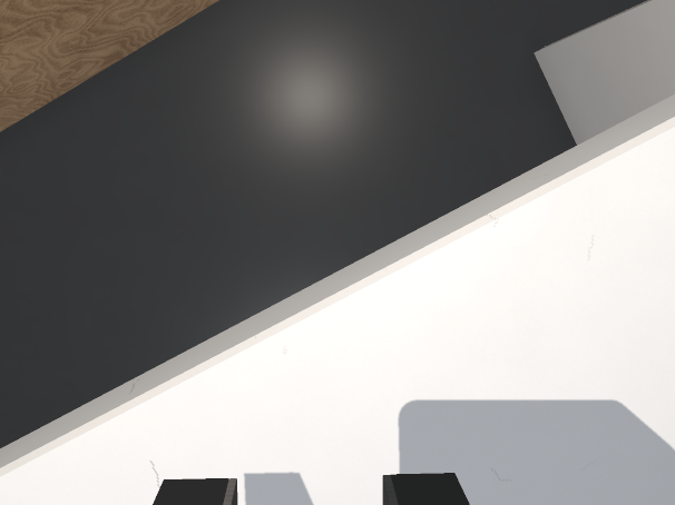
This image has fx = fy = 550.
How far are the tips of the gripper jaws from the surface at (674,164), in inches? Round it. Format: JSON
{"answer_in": 5}
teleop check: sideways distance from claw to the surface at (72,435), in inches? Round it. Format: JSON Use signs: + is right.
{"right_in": -3}
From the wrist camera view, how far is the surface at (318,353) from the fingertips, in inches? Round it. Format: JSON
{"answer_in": 2}
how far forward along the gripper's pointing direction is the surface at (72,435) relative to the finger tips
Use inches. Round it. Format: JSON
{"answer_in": 2}
